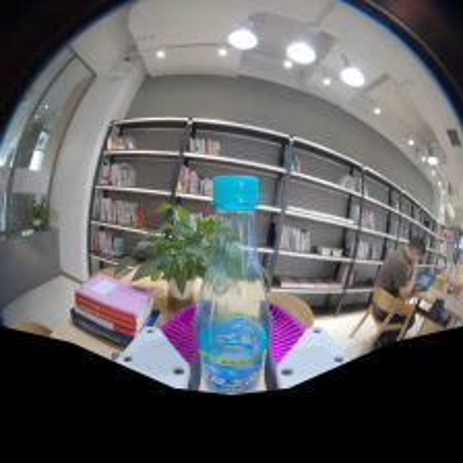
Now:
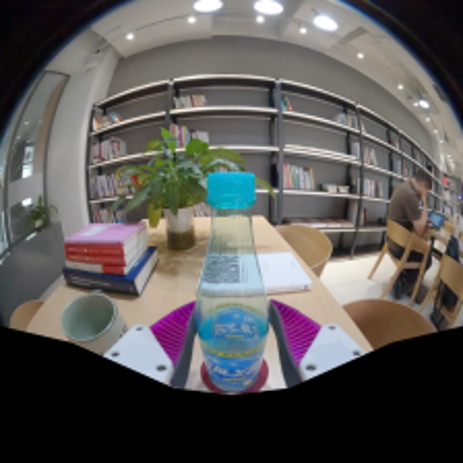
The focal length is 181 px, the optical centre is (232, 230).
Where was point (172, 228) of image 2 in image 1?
[173, 293]
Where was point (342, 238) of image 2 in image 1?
[328, 299]
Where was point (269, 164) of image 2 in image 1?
[270, 222]
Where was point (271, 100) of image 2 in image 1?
[282, 157]
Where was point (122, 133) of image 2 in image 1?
[134, 161]
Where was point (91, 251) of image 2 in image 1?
[104, 310]
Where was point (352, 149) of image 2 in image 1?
[352, 212]
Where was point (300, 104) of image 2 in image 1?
[309, 163]
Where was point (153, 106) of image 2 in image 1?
[169, 142]
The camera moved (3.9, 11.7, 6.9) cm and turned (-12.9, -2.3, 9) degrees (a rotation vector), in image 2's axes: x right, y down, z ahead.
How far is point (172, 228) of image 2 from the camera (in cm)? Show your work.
Same point in image 1: (173, 293)
Lens distortion: too large to triangulate
Depth ≈ 54.4 cm
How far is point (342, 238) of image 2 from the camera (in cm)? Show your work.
Same point in image 1: (328, 299)
Lens distortion: too large to triangulate
Depth ≈ 218.9 cm
